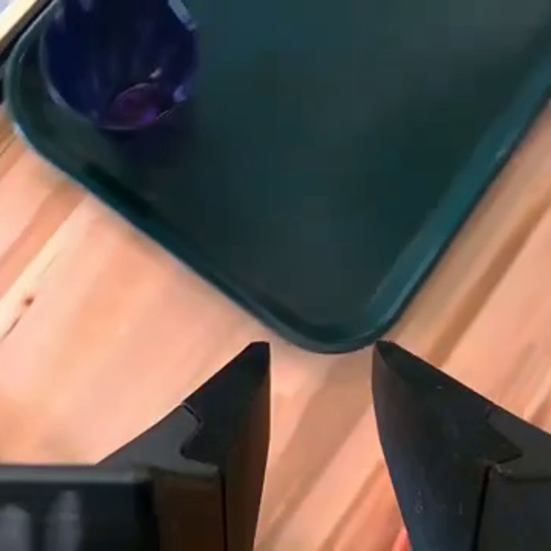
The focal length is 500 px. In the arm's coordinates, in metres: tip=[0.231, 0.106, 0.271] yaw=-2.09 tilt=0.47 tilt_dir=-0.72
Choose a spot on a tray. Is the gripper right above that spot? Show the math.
Tray: at (368, 101)
Spot straight below the gripper: (260, 345)
Gap right in the picture ~ 0.089 m
Gap up in the picture ~ 0.203 m
Picture right, in the arm's axes = (cos(yaw), sin(yaw)) = (cos(-2.09), sin(-2.09)) = (-0.496, -0.868)
Picture up, in the arm's axes = (-sin(yaw), cos(yaw)) = (0.868, -0.496)
Move = gap right * picture right + gap up * picture up = 0.089 * (-0.496, -0.868) + 0.203 * (0.868, -0.496) = (0.132, -0.178) m
New position = tip + move = (0.231, 0.106) + (0.132, -0.178) = (0.363, -0.072) m
Length of the move = sqrt(0.132**2 + (-0.178)**2) = 0.222 m
Lined up (within 0.02 m)? 0.222 >= 0.02, so no
